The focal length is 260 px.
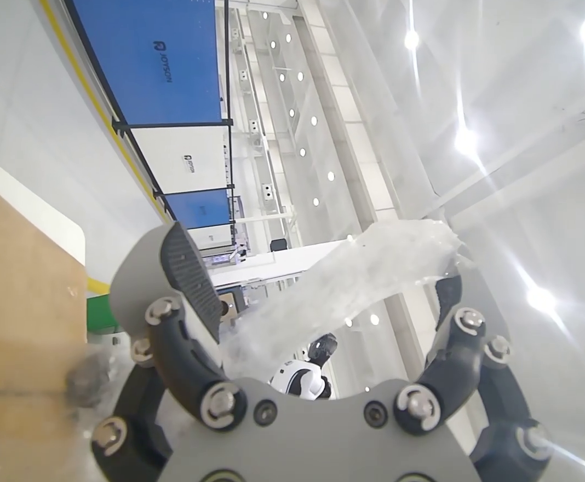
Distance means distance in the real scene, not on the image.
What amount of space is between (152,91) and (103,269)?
1.62m

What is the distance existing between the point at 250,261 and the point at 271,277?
63.3 cm

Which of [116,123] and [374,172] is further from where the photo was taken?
[374,172]

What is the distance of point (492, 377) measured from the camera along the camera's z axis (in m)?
0.07

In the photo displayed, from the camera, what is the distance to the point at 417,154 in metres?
4.94

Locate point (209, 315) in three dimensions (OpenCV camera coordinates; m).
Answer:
(-0.032, 0.029, 0.106)

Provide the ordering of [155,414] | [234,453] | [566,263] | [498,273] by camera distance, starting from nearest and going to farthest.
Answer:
[234,453]
[155,414]
[566,263]
[498,273]

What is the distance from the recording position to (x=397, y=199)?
18.452 ft

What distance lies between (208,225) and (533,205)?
5477 mm

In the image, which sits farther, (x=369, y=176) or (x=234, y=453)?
(x=369, y=176)

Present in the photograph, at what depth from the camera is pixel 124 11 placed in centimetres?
174.9

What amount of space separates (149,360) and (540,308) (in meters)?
5.19

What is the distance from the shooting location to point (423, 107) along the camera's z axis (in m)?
4.62

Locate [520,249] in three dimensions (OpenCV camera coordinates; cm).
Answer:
(351.7, 14.5, 365.3)

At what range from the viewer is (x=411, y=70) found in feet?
15.30

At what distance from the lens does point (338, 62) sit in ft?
21.05

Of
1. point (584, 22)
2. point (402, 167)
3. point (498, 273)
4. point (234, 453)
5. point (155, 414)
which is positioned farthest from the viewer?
point (402, 167)

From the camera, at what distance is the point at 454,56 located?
386.7cm

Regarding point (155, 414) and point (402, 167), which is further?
point (402, 167)

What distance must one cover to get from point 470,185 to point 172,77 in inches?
178.15

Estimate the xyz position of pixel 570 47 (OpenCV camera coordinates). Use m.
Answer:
(3.424, -2.404, 2.491)

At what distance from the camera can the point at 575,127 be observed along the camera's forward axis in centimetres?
272.4

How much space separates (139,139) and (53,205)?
164.2 cm
